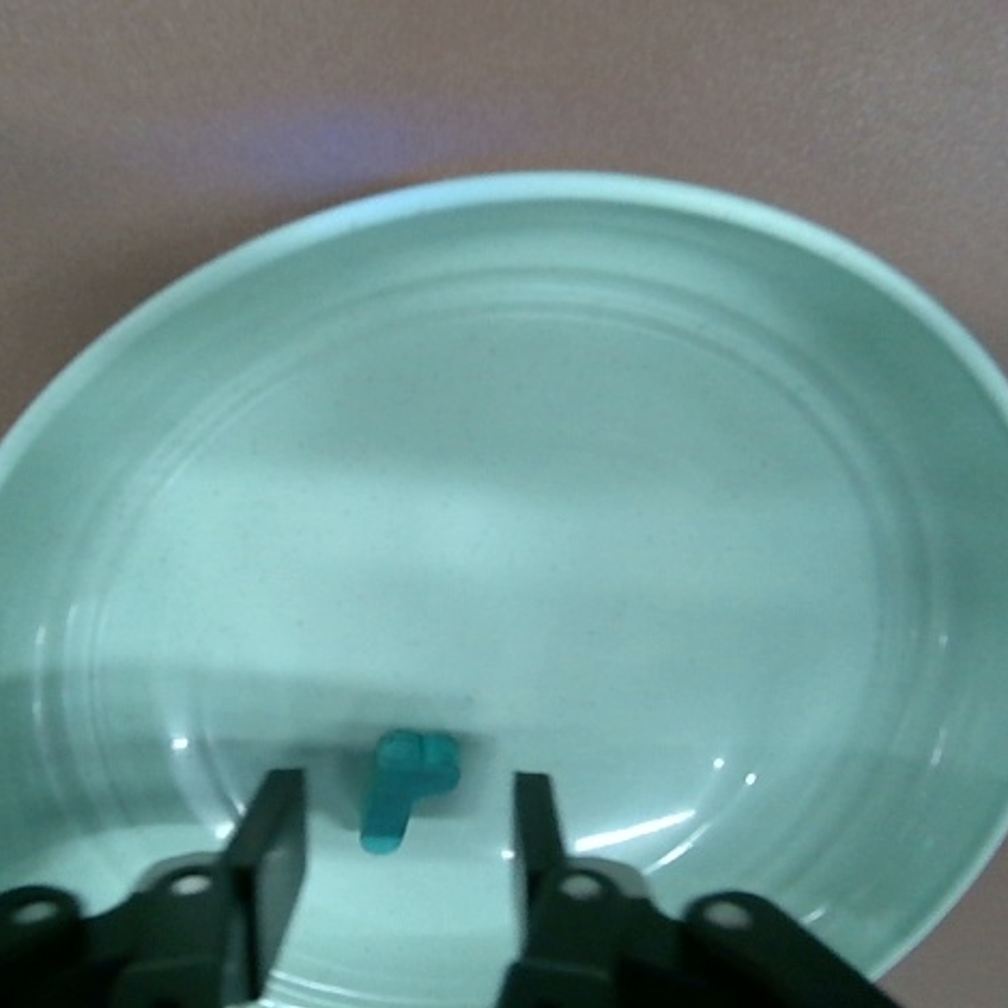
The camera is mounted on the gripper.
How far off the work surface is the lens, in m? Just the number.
0.138
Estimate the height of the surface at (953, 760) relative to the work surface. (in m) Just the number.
0.018
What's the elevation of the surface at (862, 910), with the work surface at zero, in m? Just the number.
0.019
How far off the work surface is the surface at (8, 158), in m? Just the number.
0.000
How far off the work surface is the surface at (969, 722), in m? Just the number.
0.018
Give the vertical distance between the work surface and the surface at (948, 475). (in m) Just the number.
0.017
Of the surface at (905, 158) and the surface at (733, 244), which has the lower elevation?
surface at (905, 158)
